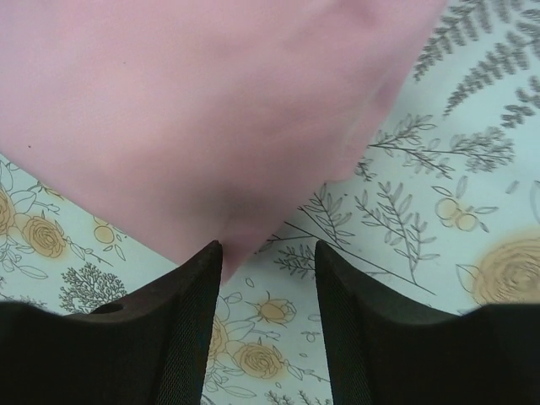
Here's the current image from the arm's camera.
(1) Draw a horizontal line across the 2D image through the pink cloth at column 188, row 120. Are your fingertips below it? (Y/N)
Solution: Y
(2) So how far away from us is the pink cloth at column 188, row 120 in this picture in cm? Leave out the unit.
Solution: 12.7
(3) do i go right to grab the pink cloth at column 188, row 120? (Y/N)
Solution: N
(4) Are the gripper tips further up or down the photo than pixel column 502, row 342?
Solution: up
